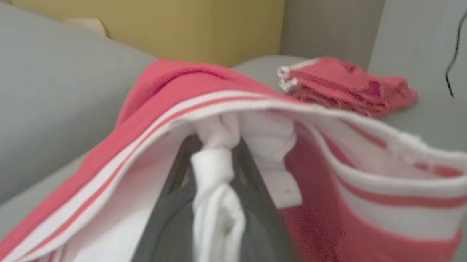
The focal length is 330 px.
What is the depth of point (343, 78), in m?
0.452
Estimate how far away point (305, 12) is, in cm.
86.1
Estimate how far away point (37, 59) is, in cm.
68.3
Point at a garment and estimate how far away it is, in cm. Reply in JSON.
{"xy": [326, 81], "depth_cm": 44.7}
